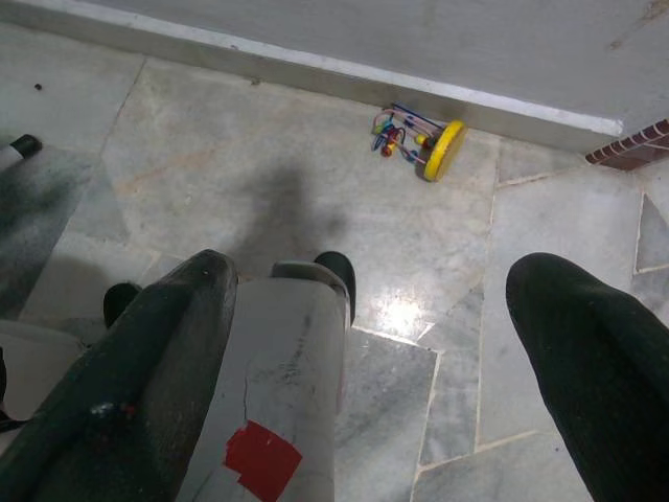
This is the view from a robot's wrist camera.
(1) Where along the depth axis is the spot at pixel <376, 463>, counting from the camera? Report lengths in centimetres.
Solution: ~61.2 cm
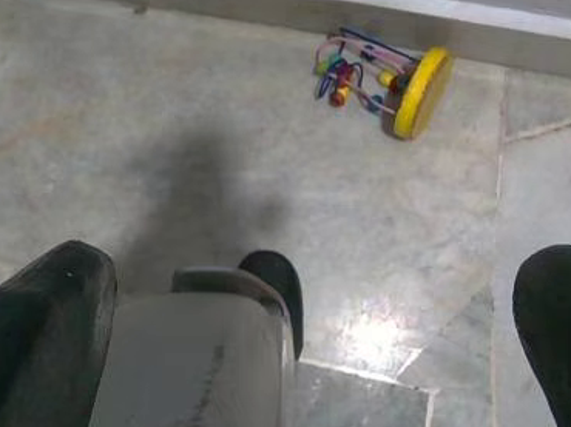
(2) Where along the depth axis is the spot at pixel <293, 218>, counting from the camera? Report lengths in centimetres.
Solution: ~62.6 cm
